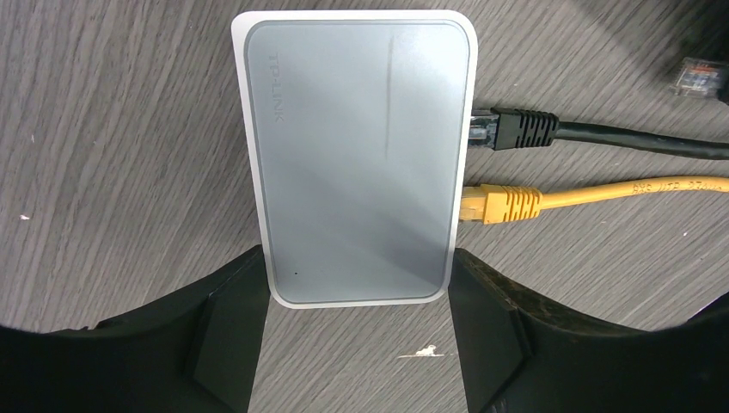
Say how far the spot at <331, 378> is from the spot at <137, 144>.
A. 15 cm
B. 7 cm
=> A
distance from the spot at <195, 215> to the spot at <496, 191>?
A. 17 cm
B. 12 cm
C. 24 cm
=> B
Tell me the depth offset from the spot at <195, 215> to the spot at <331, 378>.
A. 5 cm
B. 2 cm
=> A
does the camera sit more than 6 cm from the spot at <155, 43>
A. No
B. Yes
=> B
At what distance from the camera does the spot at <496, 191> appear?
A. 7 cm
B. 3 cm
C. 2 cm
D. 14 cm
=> D
